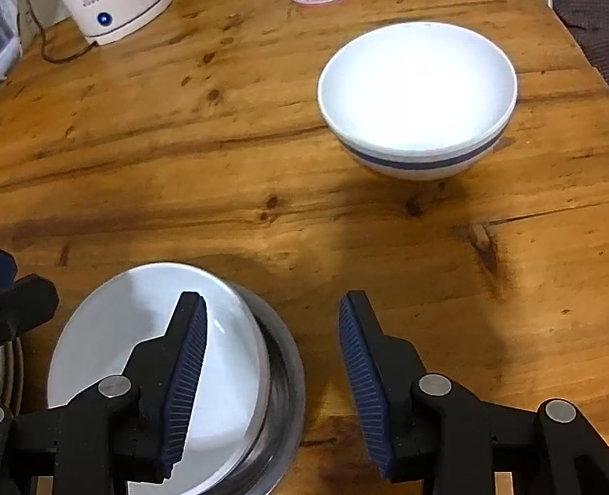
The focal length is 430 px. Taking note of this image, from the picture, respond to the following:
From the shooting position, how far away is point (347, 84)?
239 mm

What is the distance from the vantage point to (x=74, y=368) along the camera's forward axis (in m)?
0.185

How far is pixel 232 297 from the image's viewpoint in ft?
0.581

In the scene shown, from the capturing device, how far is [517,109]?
0.262m

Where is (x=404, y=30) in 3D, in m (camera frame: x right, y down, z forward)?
(0.065, -0.134, 0.240)

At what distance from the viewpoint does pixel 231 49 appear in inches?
15.16

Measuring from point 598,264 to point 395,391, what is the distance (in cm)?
18.5

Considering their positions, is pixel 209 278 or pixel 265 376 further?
pixel 209 278

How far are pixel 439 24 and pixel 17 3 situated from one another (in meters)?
0.675

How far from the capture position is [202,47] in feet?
1.312

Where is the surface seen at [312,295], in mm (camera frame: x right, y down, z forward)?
(5, 27, 238)

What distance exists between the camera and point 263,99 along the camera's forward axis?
0.331 m

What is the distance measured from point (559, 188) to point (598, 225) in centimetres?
3.4

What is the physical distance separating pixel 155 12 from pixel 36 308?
19.17 inches

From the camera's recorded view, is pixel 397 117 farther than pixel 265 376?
Yes

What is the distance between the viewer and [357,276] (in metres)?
0.237

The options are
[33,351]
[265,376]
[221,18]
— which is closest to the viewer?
[265,376]
